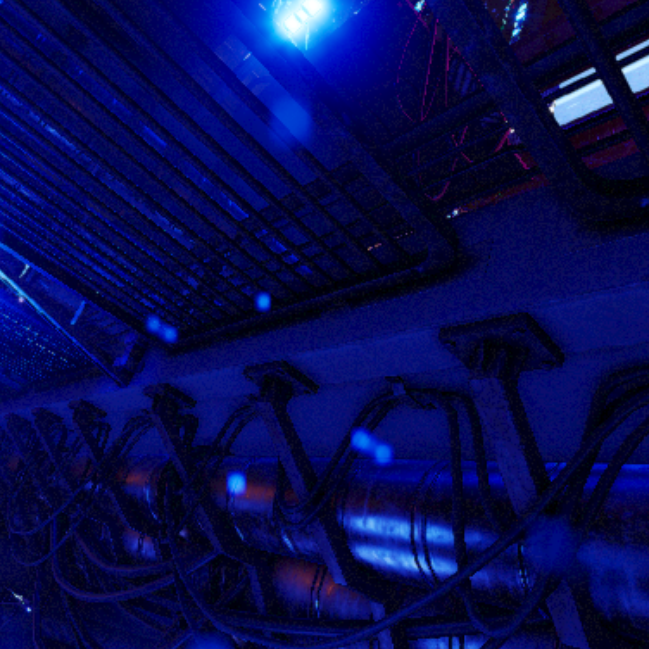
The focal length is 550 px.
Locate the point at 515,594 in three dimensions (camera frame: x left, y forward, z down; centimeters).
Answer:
(-100, 299, 146)

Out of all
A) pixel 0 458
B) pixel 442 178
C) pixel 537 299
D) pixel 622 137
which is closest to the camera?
pixel 537 299

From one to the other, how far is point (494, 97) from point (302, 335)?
174cm

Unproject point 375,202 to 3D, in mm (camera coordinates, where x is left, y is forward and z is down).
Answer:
(-967, 12168, -2475)

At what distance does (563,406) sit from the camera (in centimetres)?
306

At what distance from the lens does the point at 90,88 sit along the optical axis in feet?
32.1

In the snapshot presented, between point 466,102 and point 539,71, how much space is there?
17.1 inches

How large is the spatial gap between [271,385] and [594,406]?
1779 mm

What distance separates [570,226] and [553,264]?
0.18 meters

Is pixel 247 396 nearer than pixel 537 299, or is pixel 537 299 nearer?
pixel 537 299

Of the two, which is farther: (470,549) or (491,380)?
(470,549)

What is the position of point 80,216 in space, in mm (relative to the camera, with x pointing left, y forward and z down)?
(4591, 10026, -1979)

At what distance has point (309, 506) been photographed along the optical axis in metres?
3.57

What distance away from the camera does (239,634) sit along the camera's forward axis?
3.04 m

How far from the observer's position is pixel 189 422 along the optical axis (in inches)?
201

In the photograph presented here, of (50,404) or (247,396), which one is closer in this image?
(247,396)

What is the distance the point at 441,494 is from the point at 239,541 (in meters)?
2.30

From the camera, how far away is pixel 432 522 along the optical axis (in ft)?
10.8

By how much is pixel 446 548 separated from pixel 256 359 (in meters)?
1.61

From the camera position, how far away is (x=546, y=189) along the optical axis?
2.67 meters

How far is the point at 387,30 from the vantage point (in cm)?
907

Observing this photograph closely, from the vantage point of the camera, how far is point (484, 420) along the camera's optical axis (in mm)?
2502

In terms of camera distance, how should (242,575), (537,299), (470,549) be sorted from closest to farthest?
1. (537,299)
2. (470,549)
3. (242,575)
